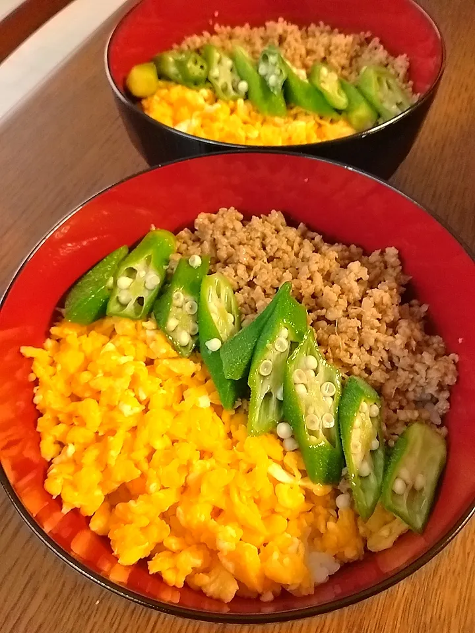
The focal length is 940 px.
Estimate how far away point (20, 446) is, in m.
0.312
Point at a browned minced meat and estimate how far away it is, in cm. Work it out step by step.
Position in the image: (336, 306)
Edge pixels: (202, 213), (447, 390)
Span in pixels = sqrt((447 - 202)^2 + (390 - 213)^2) = 302 px
Physical span ≈ 10.7 cm
Distance = focal length * physical span / span in pixels = 940 * 10.7 / 302 = 33.3 cm
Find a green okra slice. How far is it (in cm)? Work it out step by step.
Position in the image: (314, 409)
Edge pixels: (307, 329), (324, 483)
Span in pixels = sqrt((324 - 307)^2 + (483 - 329)^2) = 155 px
Physical span ≈ 5.2 cm
Distance = focal length * physical span / span in pixels = 940 * 5.2 / 155 = 31.5 cm
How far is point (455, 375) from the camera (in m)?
0.311
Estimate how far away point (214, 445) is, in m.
0.310
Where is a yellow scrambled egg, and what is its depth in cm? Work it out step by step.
Position in the image: (177, 468)
Edge pixels: (24, 347), (320, 581)
Span in pixels = sqrt((320 - 24)^2 + (581 - 347)^2) = 377 px
Physical span ≈ 12.3 cm
Distance = focal length * physical span / span in pixels = 940 * 12.3 / 377 = 30.7 cm
